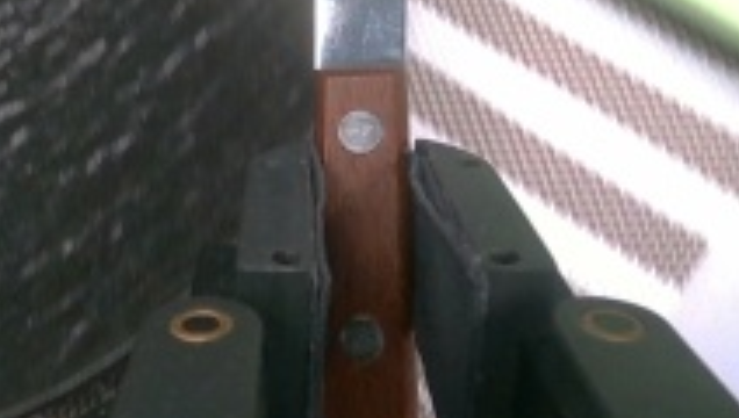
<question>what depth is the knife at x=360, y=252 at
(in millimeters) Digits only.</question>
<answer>93</answer>
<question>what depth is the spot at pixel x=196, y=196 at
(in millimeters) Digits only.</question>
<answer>142</answer>
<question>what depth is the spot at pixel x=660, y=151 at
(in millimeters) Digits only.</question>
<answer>161</answer>
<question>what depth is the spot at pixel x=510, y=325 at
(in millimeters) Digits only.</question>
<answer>75</answer>
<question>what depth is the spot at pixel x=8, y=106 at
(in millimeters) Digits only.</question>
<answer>154</answer>
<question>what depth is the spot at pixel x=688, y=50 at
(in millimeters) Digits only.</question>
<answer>165</answer>
